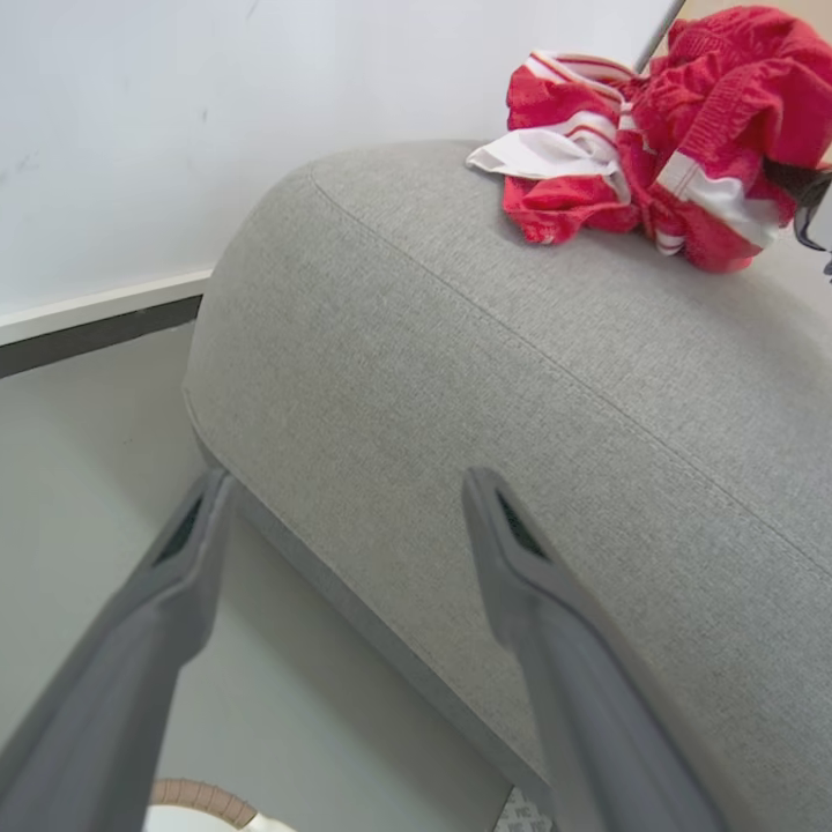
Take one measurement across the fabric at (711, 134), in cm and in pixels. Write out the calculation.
Real size ≈ 19.9 cm
Opposite edges: (508, 102), (823, 153)
Apparent size = √((823 - 508)² + (153 - 102)²) = 319 px
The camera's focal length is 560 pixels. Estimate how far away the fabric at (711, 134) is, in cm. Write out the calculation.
Distance from the camera = focal length × real size / apparent size = 560 × 19.9 / 319 = 34.9 cm
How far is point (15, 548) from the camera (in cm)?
46.1
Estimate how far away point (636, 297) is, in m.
0.331
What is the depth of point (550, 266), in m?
0.333
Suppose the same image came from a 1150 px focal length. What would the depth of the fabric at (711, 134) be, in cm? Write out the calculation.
Distance from the camera = focal length × real size / apparent size = 1150 × 19.9 / 319 = 71.7 cm
